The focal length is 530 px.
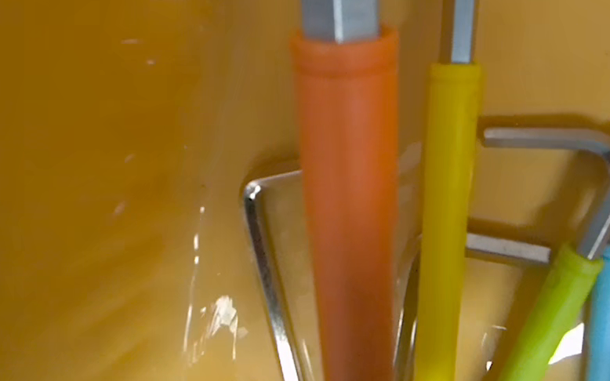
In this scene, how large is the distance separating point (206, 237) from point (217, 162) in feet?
0.064

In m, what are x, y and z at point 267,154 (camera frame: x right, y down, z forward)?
(-0.008, -0.008, 0.126)

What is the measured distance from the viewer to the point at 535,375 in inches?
4.43

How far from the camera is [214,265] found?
0.463 ft

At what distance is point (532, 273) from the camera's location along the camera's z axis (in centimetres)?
11.2

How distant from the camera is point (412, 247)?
0.393 feet

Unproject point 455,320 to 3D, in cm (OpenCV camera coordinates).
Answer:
(3.4, 2.7, 11.4)

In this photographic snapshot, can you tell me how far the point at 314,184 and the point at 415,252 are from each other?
66 mm

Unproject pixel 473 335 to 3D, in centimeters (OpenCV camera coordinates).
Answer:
(4.0, 3.2, 12.1)

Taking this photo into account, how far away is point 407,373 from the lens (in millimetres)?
129

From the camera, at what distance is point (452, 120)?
100mm

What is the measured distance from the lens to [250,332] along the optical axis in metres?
0.144

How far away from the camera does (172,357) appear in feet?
0.495

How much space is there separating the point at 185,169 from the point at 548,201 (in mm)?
84

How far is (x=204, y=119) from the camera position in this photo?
0.127m

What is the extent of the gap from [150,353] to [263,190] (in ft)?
0.171
